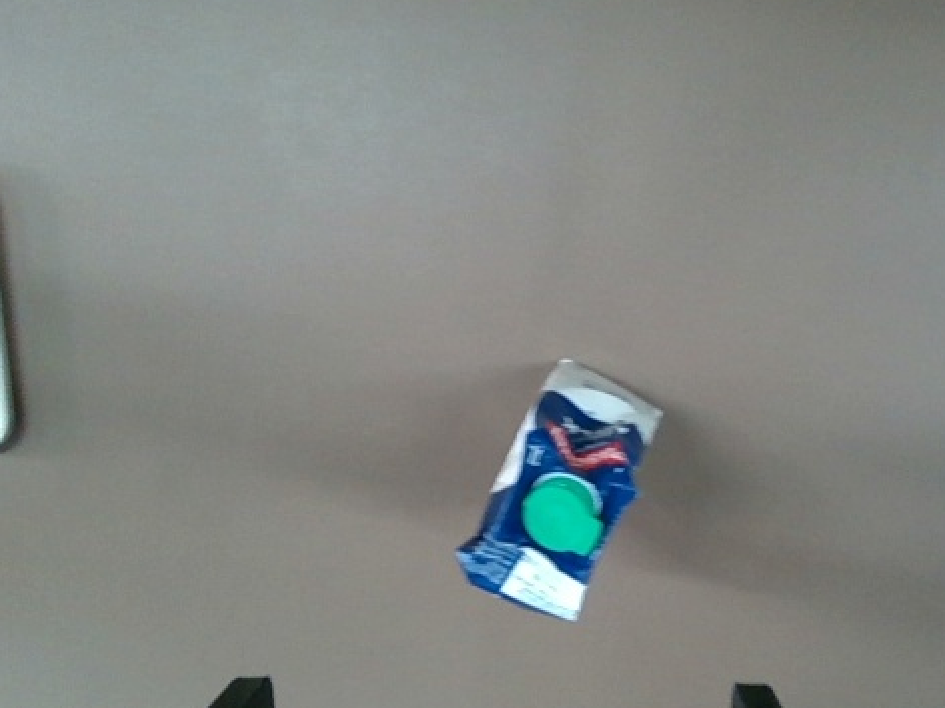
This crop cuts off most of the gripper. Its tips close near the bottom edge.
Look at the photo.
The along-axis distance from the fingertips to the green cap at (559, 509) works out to 17 cm.
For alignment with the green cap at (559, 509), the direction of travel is right.
